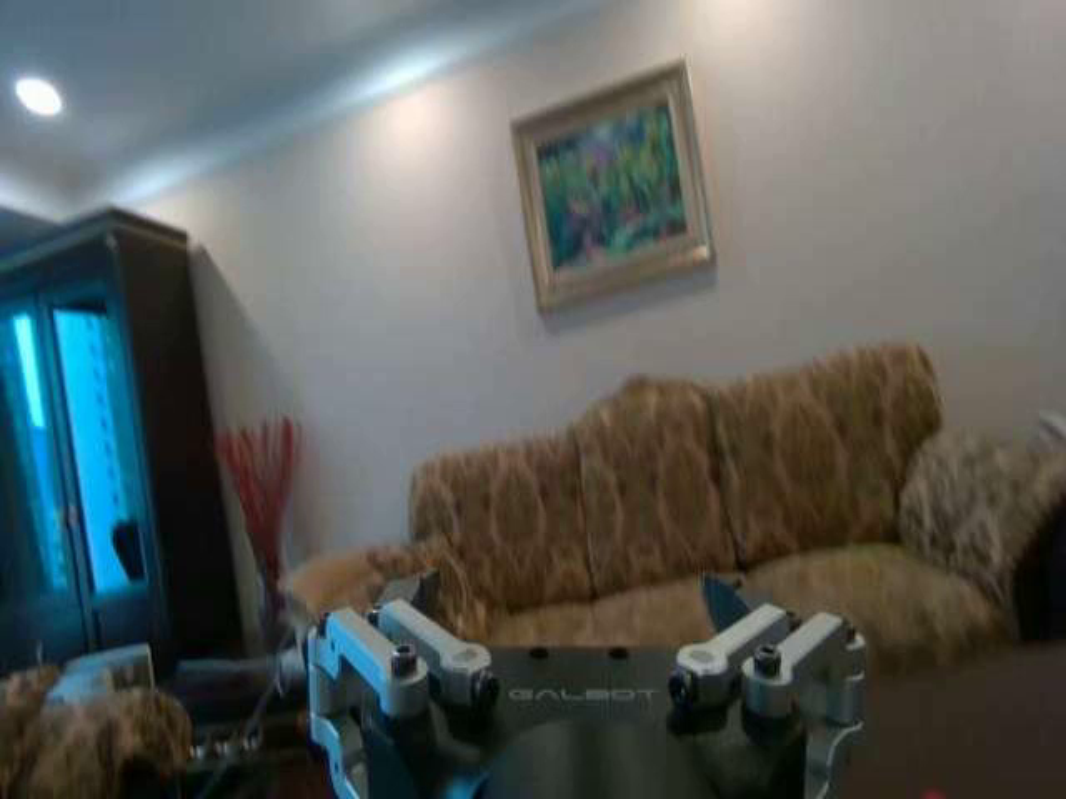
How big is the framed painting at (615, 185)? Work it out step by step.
Actual span ≈ 77.4 cm
Edges: (523, 200), (700, 172)
Apparent span = sqrt((700 - 523)^2 + (200 - 172)^2) = 179 px
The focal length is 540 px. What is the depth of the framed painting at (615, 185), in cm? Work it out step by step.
Distance = focal length * actual span / apparent span = 540 * 77.4 / 179 = 233.5 cm
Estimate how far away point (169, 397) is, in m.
2.577
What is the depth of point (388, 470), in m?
2.618
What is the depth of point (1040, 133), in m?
2.001
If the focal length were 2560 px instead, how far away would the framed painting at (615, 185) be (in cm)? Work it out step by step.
Distance = focal length * actual span / apparent span = 2560 * 77.4 / 179 = 1106.9 cm
